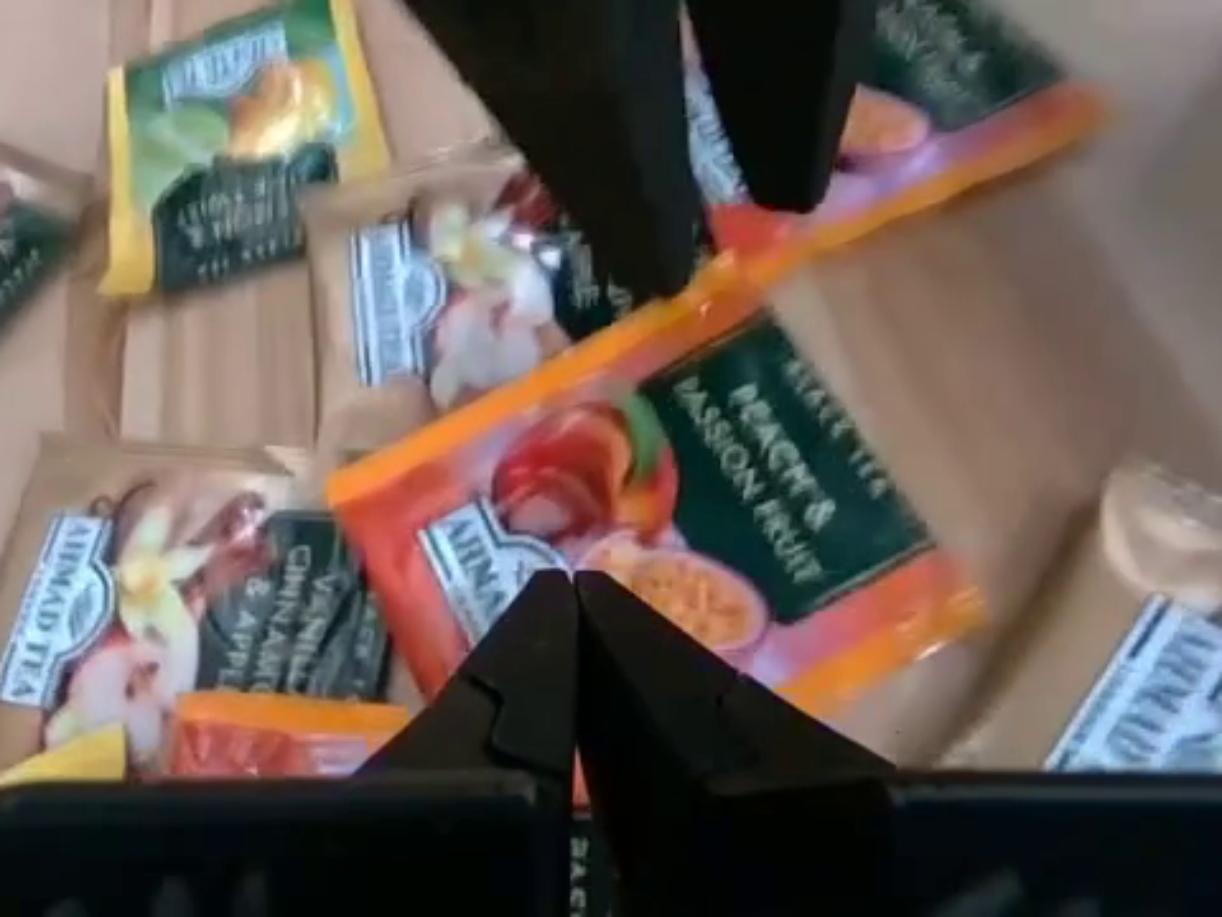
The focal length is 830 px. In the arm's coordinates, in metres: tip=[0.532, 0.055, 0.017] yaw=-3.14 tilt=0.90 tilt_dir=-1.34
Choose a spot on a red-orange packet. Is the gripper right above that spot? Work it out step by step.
Red-orange packet: pixel (668, 467)
Spot straight below the gripper: (601, 629)
Offset right in the picture ≈ 0.012 m
Offset up in the picture ≈ 0.023 m
Picture right, in the arm's axes = (cos(yaw), sin(yaw)) = (cos(-3.14), sin(-3.14)) = (-1.000, -0.002)
Picture up, in the arm's axes = (-sin(yaw), cos(yaw)) = (0.002, -1.000)
Move = offset right × picture right + offset up × picture up = 0.012 × (-1.000, -0.002) + 0.023 × (0.002, -1.000) = (-0.012, -0.023) m
New position = tip + move = (0.532, 0.055) + (-0.012, -0.023) = (0.520, 0.032) m
Distance to move = √((-0.012)² + (-0.023)²) = 0.026 m
Lined up (within 0.02 m)? 0.026 ≥ 0.02, so no
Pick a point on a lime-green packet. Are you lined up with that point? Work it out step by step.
Lime-green packet: pixel (243, 110)
Spot straight below the gripper: (601, 629)
Offset right in the picture ≈ -0.074 m
Offset up in the picture ≈ 0.123 m
Picture right, in the arm's axes = (cos(yaw), sin(yaw)) = (cos(-3.14), sin(-3.14)) = (-1.000, -0.002)
Picture up, in the arm's axes = (-sin(yaw), cos(yaw)) = (0.002, -1.000)
Move = offset right × picture right + offset up × picture up = -0.074 × (-1.000, -0.002) + 0.123 × (0.002, -1.000) = (0.074, -0.123) m
New position = tip + move = (0.532, 0.055) + (0.074, -0.123) = (0.606, -0.068) m
Distance to move = √(0.074² + (-0.123)²) = 0.144 m
Lined up (within 0.02 m)? 0.144 ≥ 0.02, so no
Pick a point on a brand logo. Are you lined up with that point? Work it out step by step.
Brand logo: pixel (67, 607)
Spot straight below the gripper: (601, 629)
Offset right in the picture ≈ -0.091 m
Offset up in the picture ≈ 0.008 m
Picture right, in the arm's axes = (cos(yaw), sin(yaw)) = (cos(-3.14), sin(-3.14)) = (-1.000, -0.002)
Picture up, in the arm's axes = (-sin(yaw), cos(yaw)) = (0.002, -1.000)
Move = offset right × picture right + offset up × picture up = -0.091 × (-1.000, -0.002) + 0.008 × (0.002, -1.000) = (0.091, -0.008) m
New position = tip + move = (0.532, 0.055) + (0.091, -0.008) = (0.623, 0.047) m
Distance to move = √(0.091² + (-0.008)²) = 0.091 m
Lined up (within 0.02 m)? 0.091 ≥ 0.02, so no
